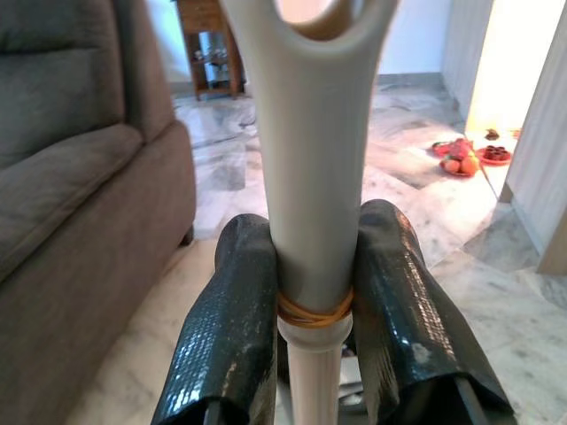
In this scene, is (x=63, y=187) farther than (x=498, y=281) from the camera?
No

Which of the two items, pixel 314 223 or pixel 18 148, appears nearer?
pixel 314 223

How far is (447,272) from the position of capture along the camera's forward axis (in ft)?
3.765

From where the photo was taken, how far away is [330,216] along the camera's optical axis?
74 millimetres

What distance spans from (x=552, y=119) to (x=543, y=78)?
0.164 meters

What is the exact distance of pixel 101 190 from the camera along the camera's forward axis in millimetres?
817

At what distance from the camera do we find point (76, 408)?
0.883m

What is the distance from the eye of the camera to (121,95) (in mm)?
917

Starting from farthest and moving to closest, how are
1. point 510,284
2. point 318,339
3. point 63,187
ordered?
point 510,284 → point 63,187 → point 318,339

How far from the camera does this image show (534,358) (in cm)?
88.3

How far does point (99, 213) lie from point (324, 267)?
2.775ft

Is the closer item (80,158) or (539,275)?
(80,158)

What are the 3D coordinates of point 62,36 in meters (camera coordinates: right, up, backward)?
(-0.508, 0.395, -0.815)

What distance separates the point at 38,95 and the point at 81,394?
696 millimetres

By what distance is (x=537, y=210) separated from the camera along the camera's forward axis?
1.146m

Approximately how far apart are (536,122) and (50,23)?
1.390 m

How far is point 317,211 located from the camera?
2.87 inches

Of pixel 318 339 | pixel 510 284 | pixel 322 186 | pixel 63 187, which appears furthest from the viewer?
pixel 510 284

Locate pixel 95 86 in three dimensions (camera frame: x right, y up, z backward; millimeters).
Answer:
(-454, 296, -852)

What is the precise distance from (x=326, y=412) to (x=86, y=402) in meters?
1.000

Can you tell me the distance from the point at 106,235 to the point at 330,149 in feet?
2.870

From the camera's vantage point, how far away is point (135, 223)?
91.7 centimetres

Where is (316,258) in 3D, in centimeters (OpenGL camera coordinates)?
(0.6, -1.0, -7.9)
